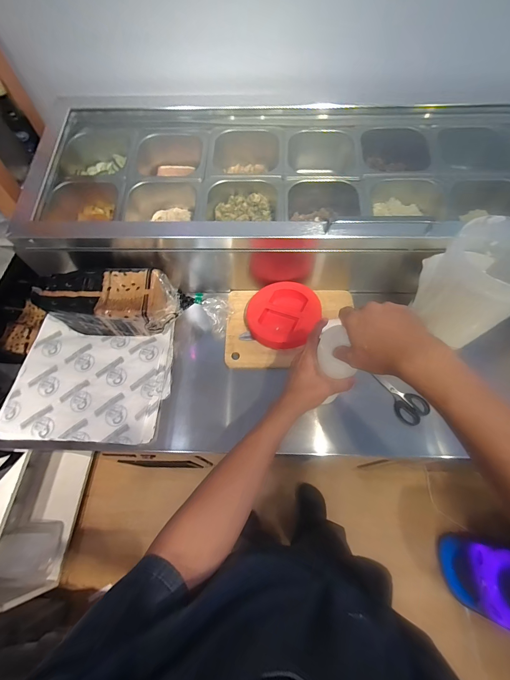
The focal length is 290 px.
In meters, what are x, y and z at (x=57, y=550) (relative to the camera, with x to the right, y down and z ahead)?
(-0.730, 0.779, 1.067)

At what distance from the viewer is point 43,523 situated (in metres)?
1.141

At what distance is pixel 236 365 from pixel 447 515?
121.2 cm

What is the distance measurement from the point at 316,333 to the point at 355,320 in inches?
4.61

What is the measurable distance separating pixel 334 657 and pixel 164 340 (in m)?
0.556

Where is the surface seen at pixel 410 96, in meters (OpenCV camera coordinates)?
(0.555, -0.869, 1.031)

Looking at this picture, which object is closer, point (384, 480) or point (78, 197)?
point (78, 197)

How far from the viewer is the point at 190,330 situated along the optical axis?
724 millimetres

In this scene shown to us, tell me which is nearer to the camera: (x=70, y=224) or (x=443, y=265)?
(x=443, y=265)

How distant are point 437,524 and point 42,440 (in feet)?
4.781

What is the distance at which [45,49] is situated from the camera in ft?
2.178

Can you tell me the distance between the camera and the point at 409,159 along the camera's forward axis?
73.3cm

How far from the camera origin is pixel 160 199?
28.00 inches

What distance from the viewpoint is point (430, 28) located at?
90.5cm

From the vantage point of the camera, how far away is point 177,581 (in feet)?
0.927

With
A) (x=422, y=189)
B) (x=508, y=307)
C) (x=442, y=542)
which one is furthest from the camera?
(x=442, y=542)

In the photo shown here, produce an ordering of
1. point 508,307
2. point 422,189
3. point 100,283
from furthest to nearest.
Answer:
point 422,189 > point 100,283 > point 508,307

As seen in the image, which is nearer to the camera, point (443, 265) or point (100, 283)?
point (443, 265)

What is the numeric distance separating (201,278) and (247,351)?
256mm

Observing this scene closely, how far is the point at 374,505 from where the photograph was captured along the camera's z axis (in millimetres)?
1265

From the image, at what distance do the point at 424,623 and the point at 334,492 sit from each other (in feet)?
1.752

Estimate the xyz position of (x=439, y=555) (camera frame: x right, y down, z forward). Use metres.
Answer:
(0.748, 0.877, 1.173)

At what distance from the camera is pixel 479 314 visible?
1.729ft
